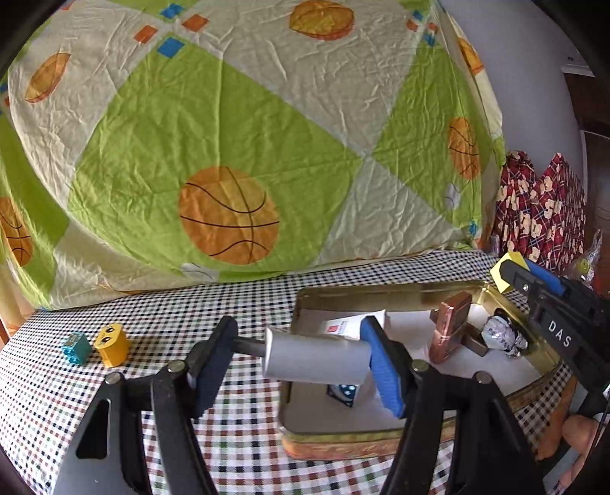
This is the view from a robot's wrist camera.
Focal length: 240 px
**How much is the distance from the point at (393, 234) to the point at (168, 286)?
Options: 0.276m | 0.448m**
0.448m

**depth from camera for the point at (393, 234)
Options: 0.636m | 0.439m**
0.439m

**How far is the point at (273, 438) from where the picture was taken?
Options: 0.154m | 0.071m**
0.154m

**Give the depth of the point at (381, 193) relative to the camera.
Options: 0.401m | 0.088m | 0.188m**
0.401m

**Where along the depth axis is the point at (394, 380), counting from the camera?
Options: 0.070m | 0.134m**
0.070m

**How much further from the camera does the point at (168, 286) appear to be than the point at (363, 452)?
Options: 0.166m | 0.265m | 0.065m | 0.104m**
0.265m

